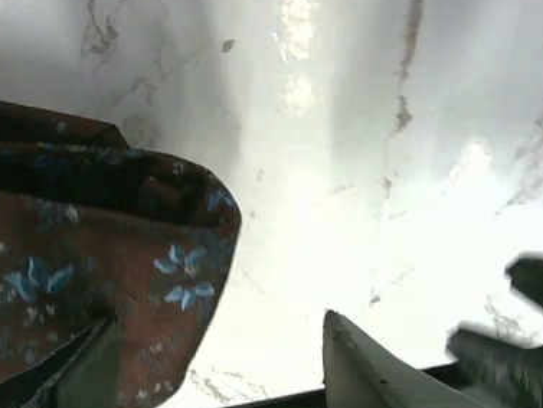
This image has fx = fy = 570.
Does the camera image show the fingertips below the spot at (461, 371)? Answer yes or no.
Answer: no
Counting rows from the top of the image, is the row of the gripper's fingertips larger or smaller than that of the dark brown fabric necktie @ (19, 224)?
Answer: larger
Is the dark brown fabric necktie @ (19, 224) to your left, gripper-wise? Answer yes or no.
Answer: yes
